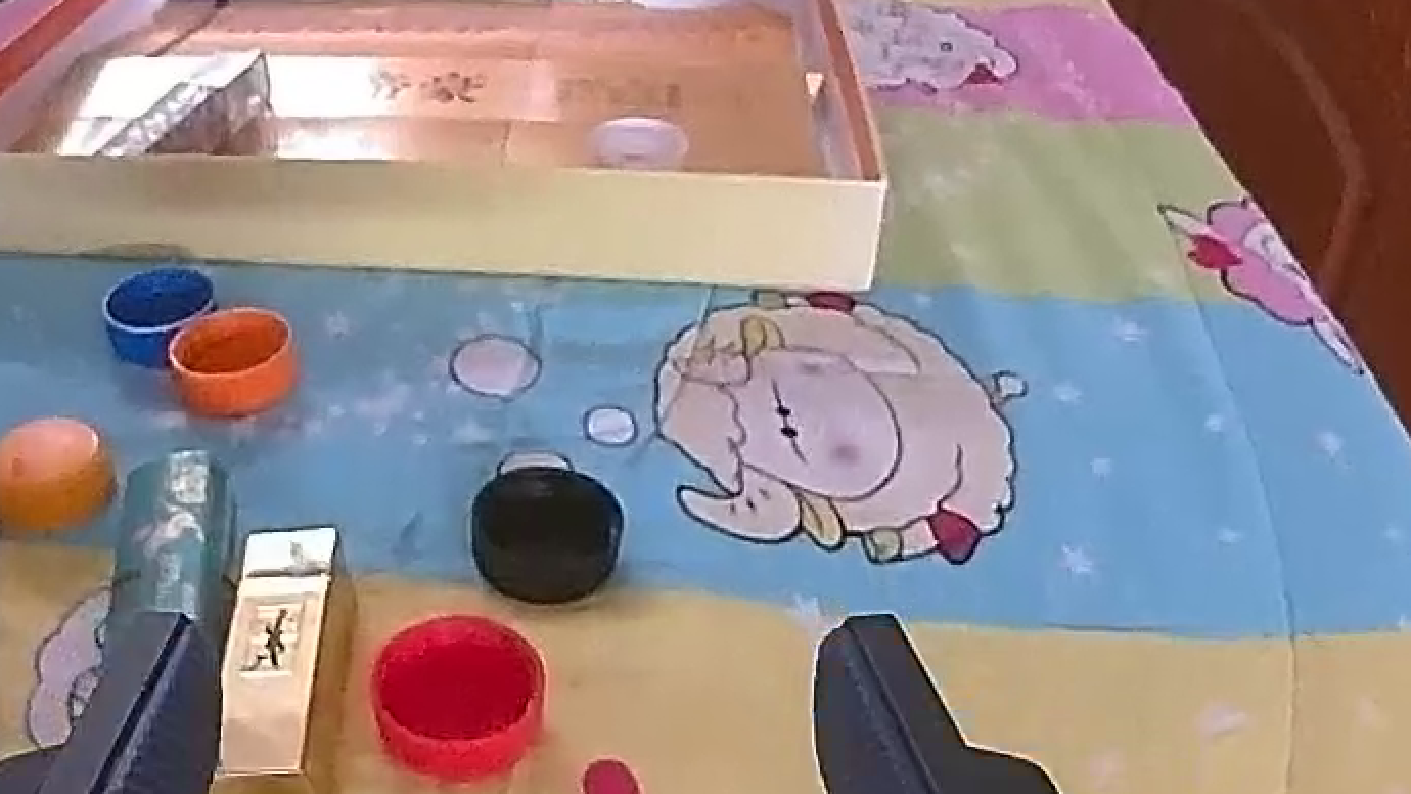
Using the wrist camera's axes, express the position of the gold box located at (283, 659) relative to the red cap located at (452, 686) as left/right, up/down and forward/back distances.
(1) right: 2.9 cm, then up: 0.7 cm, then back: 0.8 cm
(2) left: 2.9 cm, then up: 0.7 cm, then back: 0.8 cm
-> (2) left: 2.9 cm, then up: 0.7 cm, then back: 0.8 cm
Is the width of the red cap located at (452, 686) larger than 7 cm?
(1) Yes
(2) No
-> (2) No
